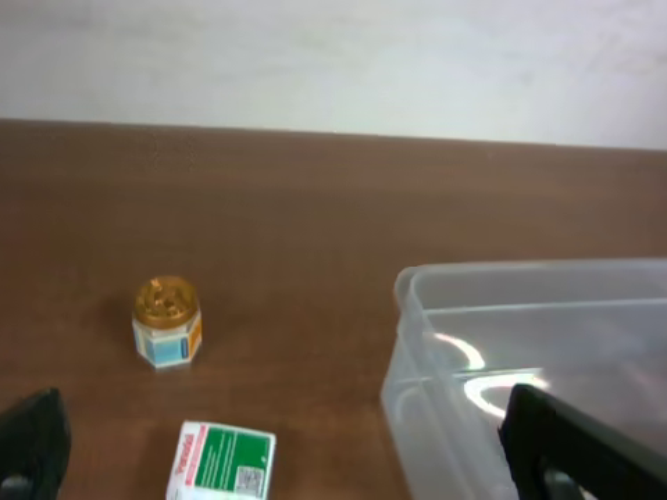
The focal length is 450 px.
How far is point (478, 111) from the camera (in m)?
0.642
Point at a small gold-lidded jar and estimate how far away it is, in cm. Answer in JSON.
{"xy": [167, 321], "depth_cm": 27.2}
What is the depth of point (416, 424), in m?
0.277
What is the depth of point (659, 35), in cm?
60.4
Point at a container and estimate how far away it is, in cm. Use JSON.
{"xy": [605, 331], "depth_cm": 31.0}
